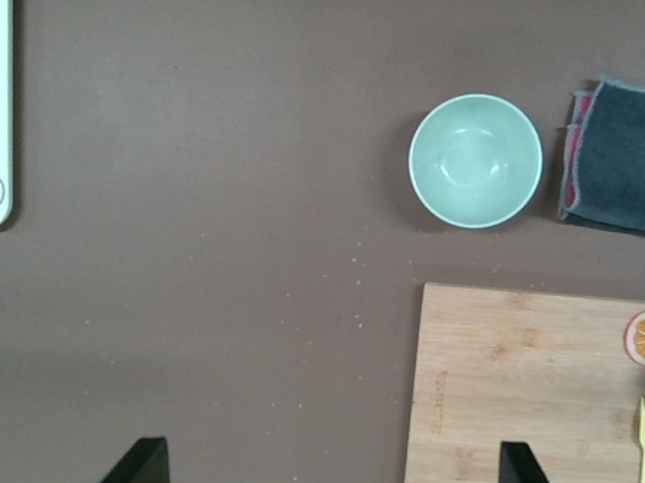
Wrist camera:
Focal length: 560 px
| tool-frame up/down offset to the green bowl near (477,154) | 108 mm up |
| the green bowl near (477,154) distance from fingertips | 426 mm |
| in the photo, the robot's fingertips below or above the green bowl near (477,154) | below |
